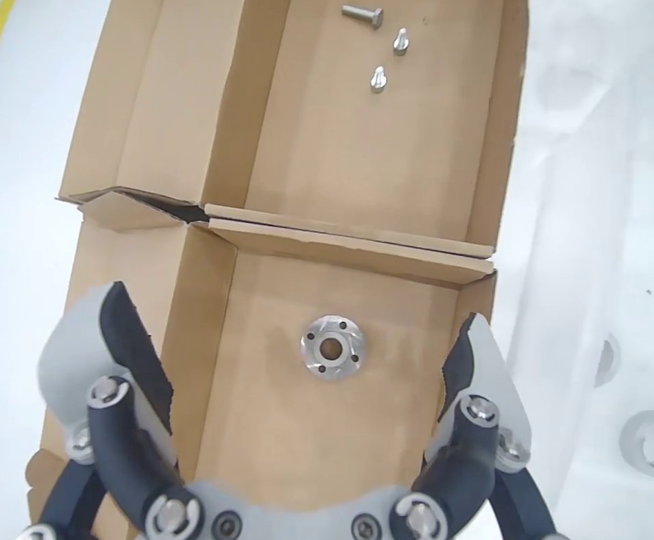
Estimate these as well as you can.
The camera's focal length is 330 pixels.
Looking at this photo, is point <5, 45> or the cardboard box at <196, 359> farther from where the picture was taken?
Point <5, 45>
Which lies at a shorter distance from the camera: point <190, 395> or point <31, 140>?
Point <190, 395>
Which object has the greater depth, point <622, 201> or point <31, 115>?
Point <31, 115>
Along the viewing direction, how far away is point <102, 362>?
75 millimeters
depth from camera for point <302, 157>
321 millimeters
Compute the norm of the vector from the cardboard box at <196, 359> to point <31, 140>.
1489 millimeters
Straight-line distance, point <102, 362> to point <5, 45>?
2019 millimeters
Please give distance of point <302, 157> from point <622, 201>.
274 millimeters
